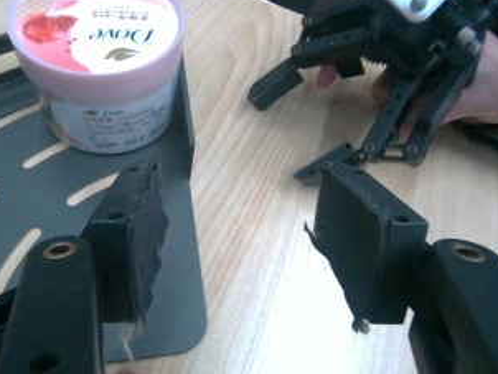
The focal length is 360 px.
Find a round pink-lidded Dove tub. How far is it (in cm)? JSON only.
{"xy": [94, 28], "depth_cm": 19.4}
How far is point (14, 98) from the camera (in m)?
0.25
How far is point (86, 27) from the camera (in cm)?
19.4
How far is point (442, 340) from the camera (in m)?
0.07
